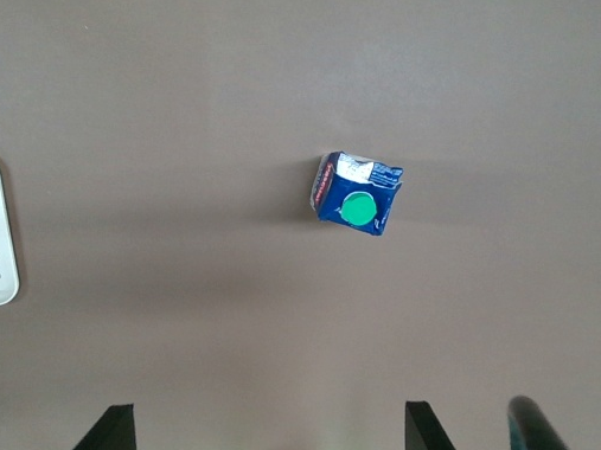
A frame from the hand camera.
Operator: Would the gripper still be short of the blue carton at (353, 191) after advancing 20 centimetres in the direction it points?
Robot: yes
Operator: State the lateral offset of the blue carton with respect to the gripper tips. (Unit: centimeters)
Robot: right by 6.4 centimetres
Operator: As viewed from the wrist camera, by how much is the blue carton above or below the gripper's line in centimeters?
Robot: up by 7.7 centimetres
